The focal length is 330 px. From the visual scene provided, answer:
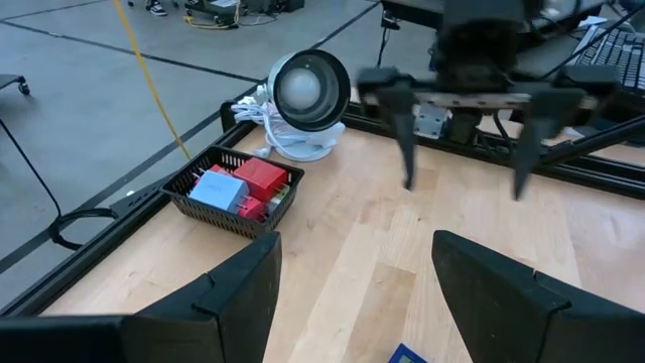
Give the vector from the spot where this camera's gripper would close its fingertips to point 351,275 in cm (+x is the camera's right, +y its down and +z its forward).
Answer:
(2.0, 8.7, 27.2)

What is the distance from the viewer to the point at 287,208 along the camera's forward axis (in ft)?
1.48

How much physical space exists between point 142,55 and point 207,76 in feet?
2.86

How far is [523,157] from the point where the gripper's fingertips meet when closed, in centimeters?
19.1

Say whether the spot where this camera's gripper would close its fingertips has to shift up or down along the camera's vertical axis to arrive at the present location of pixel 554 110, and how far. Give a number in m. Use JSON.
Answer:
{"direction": "up", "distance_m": 0.072}

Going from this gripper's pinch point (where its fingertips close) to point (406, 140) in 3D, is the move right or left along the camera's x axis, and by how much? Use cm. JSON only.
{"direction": "right", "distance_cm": 5.4}

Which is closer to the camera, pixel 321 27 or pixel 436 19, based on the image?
pixel 436 19

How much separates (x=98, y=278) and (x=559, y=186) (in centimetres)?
66.4

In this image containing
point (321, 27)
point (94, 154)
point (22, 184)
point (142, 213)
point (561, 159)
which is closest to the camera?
point (142, 213)

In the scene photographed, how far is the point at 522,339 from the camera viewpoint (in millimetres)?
65

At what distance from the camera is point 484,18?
21.1 centimetres

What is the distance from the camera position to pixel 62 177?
70.74 inches

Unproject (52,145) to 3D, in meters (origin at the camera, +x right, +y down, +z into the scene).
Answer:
(-1.709, -0.248, 2.026)

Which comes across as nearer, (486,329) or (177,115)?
(486,329)

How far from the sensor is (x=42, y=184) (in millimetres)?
1729

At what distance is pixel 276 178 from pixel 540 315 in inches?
14.79

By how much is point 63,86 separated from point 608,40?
3416 millimetres

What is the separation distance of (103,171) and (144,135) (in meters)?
0.40

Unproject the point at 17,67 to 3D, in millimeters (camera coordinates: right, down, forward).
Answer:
(-2716, -1043, 2858)

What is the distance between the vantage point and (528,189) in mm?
514

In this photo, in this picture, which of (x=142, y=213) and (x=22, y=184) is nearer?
(x=142, y=213)

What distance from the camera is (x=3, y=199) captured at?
163.8cm

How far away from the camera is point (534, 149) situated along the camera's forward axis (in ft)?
0.77

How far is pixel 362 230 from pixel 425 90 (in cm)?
22.0

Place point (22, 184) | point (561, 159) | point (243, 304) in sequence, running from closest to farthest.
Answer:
point (243, 304)
point (561, 159)
point (22, 184)

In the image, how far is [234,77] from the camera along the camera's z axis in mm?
2909

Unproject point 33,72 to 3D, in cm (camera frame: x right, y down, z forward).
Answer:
(-253.0, -98.2, 280.6)
